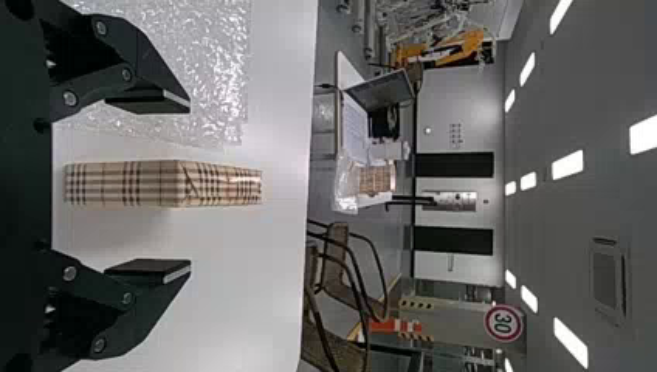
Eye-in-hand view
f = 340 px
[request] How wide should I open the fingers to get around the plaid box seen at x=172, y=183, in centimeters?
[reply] 2.9 cm.
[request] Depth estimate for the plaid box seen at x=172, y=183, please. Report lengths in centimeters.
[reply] 21.1 cm.
